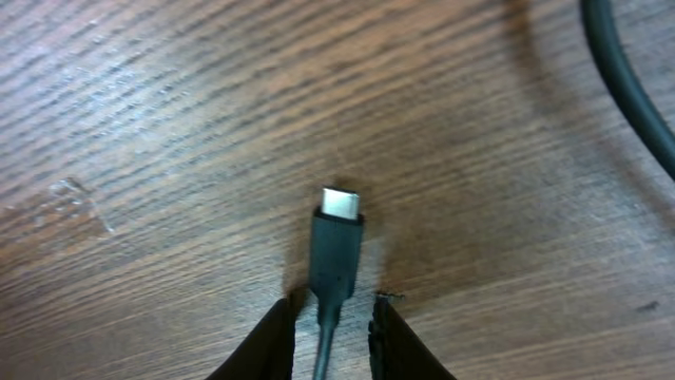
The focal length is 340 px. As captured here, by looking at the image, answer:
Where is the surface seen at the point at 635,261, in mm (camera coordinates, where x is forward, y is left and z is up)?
(83, -74, -18)

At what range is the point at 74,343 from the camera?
112 millimetres

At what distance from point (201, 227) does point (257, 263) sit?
17 mm

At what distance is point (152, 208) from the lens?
0.09 meters

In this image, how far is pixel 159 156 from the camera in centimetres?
8.2

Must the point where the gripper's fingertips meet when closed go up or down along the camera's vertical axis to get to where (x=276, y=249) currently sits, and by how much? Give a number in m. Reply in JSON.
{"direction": "up", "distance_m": 0.019}

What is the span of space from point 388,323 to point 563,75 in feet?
0.21

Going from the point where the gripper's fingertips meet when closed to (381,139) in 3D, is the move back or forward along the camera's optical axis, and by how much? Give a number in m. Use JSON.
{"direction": "back", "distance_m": 0.019}

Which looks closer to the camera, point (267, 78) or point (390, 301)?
point (267, 78)

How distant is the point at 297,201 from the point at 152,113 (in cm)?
3.9

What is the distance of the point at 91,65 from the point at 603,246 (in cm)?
12.6

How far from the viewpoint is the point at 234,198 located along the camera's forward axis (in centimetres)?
8.5

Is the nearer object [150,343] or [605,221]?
[605,221]

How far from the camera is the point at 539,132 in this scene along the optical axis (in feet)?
0.24

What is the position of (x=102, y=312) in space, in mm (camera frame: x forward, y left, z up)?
(105, 72, -38)

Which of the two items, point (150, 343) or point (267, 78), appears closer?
point (267, 78)

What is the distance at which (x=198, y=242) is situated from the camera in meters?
0.09

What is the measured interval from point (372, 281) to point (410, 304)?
0.51 inches

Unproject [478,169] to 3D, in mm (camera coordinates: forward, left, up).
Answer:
(77, -32, 4)

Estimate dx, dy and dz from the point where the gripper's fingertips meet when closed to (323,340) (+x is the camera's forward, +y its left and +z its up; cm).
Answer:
(0.5, 0.3, -0.9)

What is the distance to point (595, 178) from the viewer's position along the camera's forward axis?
0.07 metres

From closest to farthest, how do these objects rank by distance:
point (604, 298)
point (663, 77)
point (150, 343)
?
point (663, 77)
point (604, 298)
point (150, 343)

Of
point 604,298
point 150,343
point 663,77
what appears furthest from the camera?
point 150,343

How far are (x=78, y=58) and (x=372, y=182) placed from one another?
7.1 centimetres

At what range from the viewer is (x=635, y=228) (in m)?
0.08

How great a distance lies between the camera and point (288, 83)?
7.3 centimetres

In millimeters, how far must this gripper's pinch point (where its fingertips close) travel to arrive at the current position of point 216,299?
34
